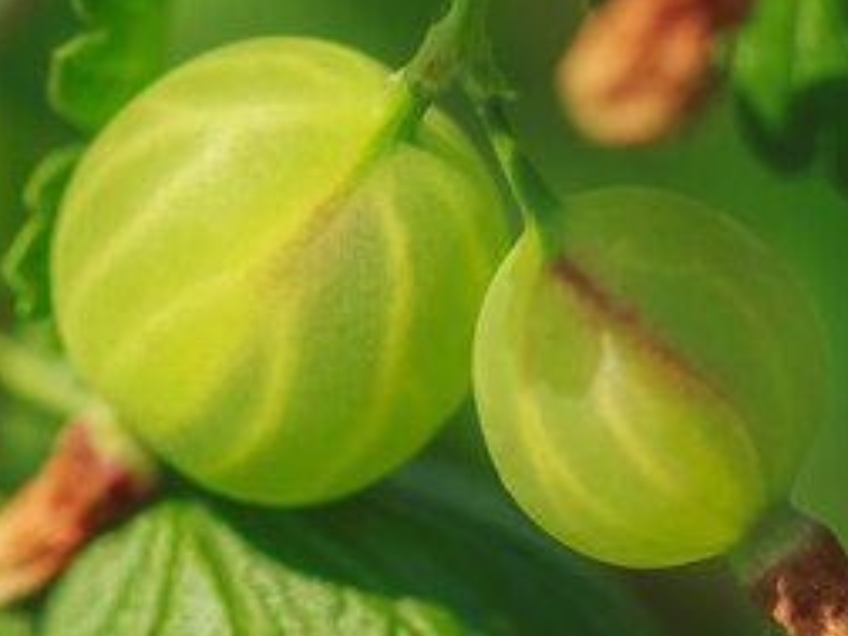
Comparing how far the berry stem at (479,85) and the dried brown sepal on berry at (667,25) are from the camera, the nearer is the dried brown sepal on berry.
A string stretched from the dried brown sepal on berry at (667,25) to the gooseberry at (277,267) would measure 22 mm.
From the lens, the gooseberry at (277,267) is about 132 mm away.
